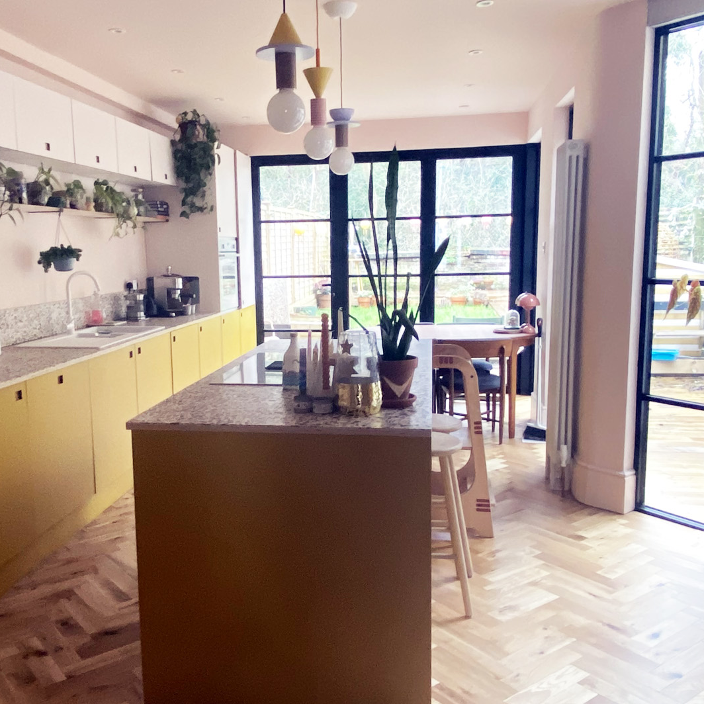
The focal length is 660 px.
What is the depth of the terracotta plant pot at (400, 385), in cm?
209.4
